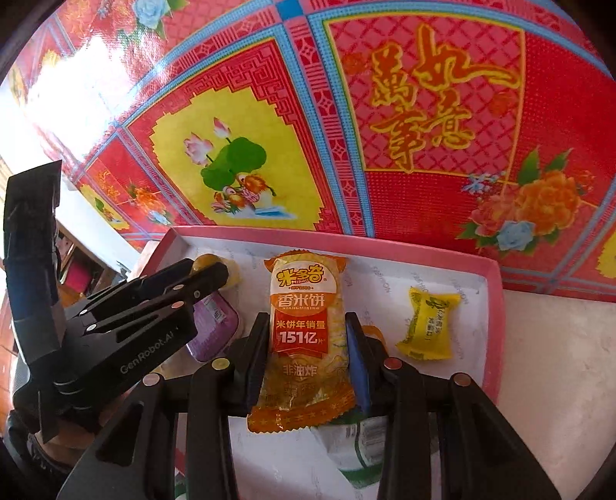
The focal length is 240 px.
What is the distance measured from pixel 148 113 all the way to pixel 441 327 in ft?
0.663

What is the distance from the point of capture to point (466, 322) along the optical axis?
11.0cm

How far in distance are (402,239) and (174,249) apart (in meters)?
0.216

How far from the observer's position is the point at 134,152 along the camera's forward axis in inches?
5.06

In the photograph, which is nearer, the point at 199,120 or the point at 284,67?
the point at 284,67

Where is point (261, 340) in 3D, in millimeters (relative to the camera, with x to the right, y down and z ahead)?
(-20, 35, 94)

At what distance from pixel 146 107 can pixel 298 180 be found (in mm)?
103

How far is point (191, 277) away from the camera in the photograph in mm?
140

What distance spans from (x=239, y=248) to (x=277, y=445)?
151 millimetres

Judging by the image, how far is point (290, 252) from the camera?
0.452 feet

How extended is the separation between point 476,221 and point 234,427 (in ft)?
0.601

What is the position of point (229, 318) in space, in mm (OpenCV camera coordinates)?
(-53, 40, 147)

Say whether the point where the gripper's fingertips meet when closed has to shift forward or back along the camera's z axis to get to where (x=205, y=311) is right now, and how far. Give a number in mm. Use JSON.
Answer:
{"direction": "forward", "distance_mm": 25}

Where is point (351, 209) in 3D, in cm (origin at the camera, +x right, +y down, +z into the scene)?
(2.2, -2.6, 12.1)

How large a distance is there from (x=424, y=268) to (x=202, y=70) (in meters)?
0.155

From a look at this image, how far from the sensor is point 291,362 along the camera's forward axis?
94mm

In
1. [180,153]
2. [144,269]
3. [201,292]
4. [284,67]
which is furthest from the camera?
[144,269]

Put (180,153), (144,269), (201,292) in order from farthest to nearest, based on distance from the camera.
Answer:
1. (144,269)
2. (201,292)
3. (180,153)

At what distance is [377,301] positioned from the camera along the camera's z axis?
141 millimetres

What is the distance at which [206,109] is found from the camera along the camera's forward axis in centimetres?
8.9

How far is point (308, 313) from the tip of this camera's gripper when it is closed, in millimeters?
24

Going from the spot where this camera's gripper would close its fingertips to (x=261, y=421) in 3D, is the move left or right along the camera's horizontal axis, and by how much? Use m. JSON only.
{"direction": "left", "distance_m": 0.021}

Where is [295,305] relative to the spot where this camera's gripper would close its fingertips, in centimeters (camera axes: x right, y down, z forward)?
(-0.7, -1.4, -1.9)

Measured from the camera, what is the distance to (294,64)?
0.063 meters

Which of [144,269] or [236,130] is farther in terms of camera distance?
[144,269]

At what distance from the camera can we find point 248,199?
14.2 centimetres

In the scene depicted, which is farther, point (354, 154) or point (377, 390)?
point (354, 154)
